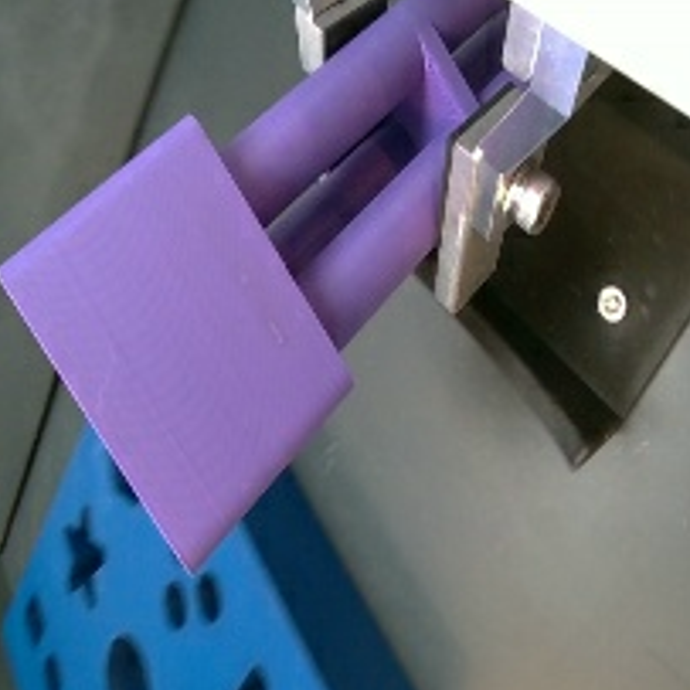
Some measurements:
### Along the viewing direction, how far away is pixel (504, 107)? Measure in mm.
110 millimetres

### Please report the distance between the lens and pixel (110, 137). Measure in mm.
377 millimetres

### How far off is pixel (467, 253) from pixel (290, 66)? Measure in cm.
21.6 centimetres

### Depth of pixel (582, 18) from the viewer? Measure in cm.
7.1 centimetres

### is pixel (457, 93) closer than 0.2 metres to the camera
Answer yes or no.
yes

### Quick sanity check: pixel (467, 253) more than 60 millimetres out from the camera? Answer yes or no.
yes

